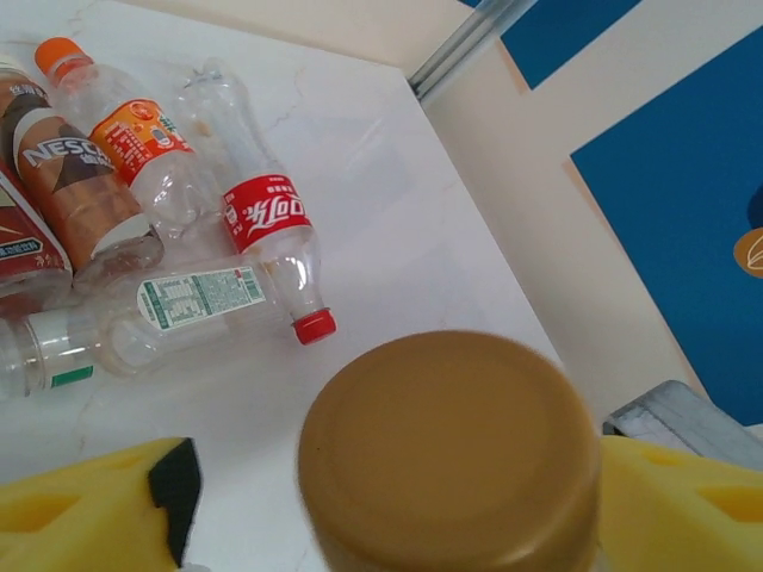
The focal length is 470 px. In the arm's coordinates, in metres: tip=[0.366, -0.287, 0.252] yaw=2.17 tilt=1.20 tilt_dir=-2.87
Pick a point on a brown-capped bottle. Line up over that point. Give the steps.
Brown-capped bottle: pixel (452, 447)
Where the gripper would land: (390, 459)
Offset right in the image ≈ -0.008 m (measured in the arm's xy plane; from this camera angle, the point appears right of the landing spot)
Offset up in the image ≈ -0.005 m (measured in the arm's xy plane; from this camera angle, the point appears above the landing spot)
Image right, in the arm's axes = (cos(yaw), sin(yaw)) = (cos(2.17), sin(2.17)) = (-0.564, 0.826)
Image up, in the arm's axes = (-sin(yaw), cos(yaw)) = (-0.826, -0.564)
Move = offset right × image right + offset up × image up = -0.008 × (-0.564, 0.826) + (-0.005) × (-0.826, -0.564) = (0.009, -0.004) m
Target = tip + move = (0.366, -0.287) + (0.009, -0.004) = (0.375, -0.291) m
Distance to move = √(0.009² + (-0.004)²) = 0.010 m
Lined up before the move (within 0.02 m)? 0.010 < 0.02, so yes
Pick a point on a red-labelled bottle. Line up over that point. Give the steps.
Red-labelled bottle: pixel (268, 219)
Where the gripper would land: (390, 459)
Offset right in the image ≈ 0.028 m (measured in the arm's xy plane; from this camera angle, the point appears left of the landing spot)
Offset up in the image ≈ 0.212 m
Image right, in the arm's axes = (cos(yaw), sin(yaw)) = (cos(2.17), sin(2.17)) = (-0.564, 0.826)
Image up, in the arm's axes = (-sin(yaw), cos(yaw)) = (-0.826, -0.564)
Move = offset right × image right + offset up × image up = 0.028 × (-0.564, 0.826) + 0.212 × (-0.826, -0.564) = (-0.191, -0.096) m
Target = tip + move = (0.366, -0.287) + (-0.191, -0.096) = (0.175, -0.383) m
Distance to move = √((-0.191)² + (-0.096)²) = 0.214 m
Lined up before the move (within 0.02 m)? 0.214 ≥ 0.02, so no
